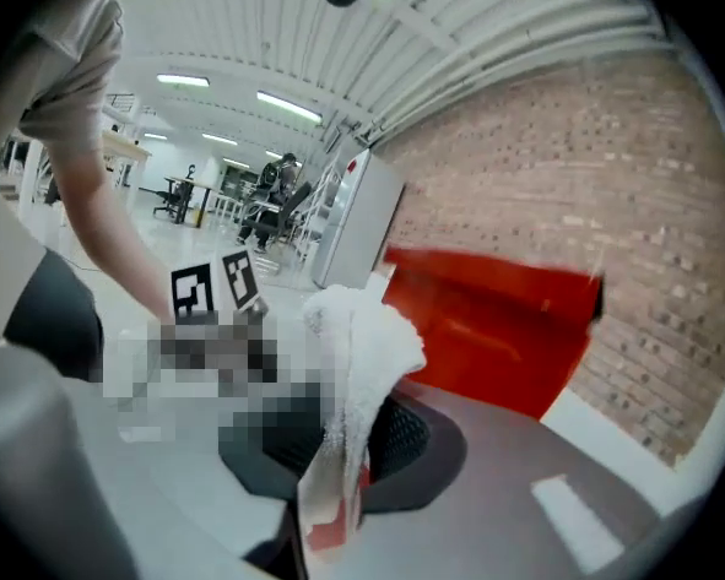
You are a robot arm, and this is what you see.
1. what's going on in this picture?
a fisheye view of a bright indoor workspace shows someone's arm reaching in near a white fluffy cloth, with a red object and a brick wall to the right.
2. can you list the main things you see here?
there's an arm, black and white square markers, a white cloth, a red object, a grey surface, a brick wall, a tall silver cabinet or fridge, desks, chairs and ceiling lights.
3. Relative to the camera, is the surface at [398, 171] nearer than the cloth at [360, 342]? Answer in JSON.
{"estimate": false}
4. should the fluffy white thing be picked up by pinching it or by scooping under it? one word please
pinching
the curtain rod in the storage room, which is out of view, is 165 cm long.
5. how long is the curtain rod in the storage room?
165 cm long
